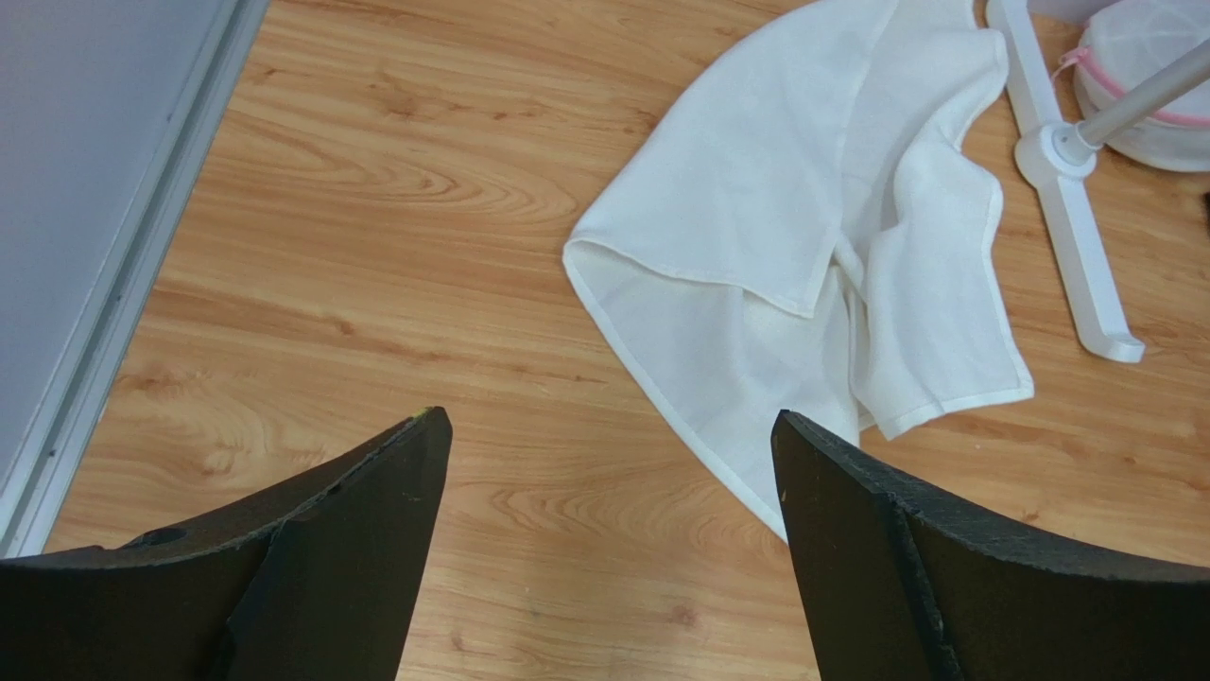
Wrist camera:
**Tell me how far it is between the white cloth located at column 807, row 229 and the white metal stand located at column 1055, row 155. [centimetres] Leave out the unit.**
23

